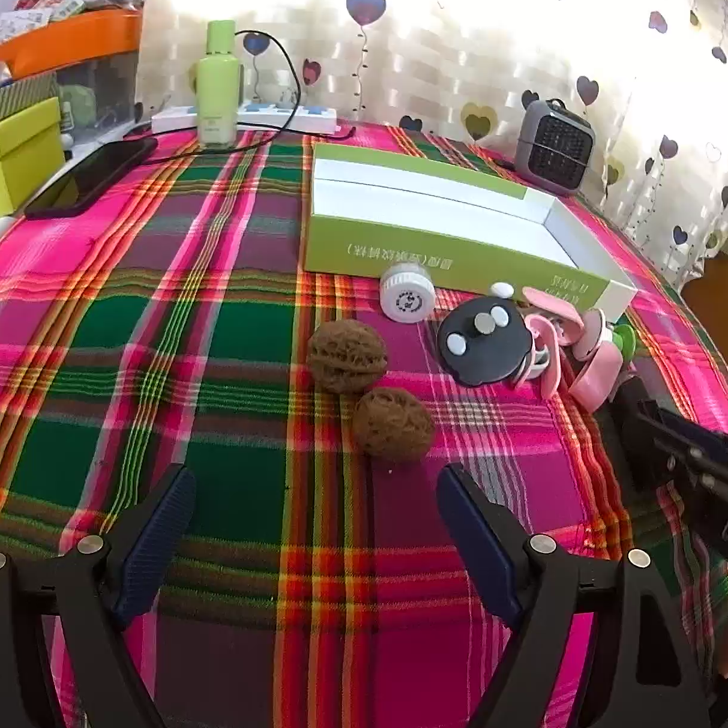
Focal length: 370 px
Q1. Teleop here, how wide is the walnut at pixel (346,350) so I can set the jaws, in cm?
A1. 3.0cm

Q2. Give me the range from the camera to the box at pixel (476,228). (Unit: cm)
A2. 26.6cm

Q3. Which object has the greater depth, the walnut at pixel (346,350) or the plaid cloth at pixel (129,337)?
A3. the plaid cloth

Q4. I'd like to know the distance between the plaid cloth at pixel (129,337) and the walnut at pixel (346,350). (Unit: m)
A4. 0.102m

